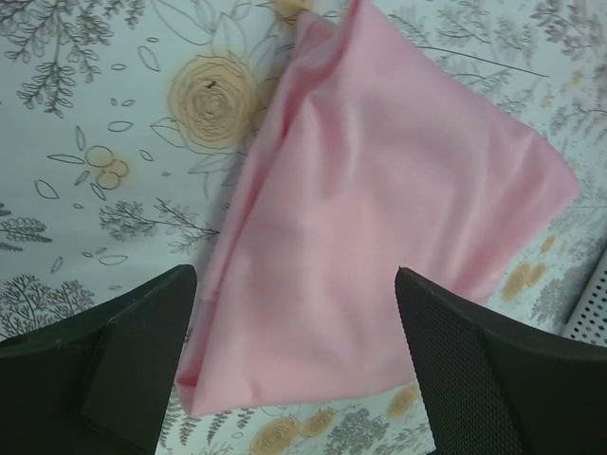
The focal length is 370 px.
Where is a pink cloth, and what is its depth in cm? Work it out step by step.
Position in the image: (382, 168)
Edges: (193, 414), (456, 82)
Apparent span = √((456 - 193)² + (414 - 82)²) = 424 px
Real span ≈ 21.8 cm
Depth = focal length · real span / apparent span = 370 · 21.8 / 424 = 19.0 cm
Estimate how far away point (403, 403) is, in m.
0.360
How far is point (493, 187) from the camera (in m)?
0.251
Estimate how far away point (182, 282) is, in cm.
13.5
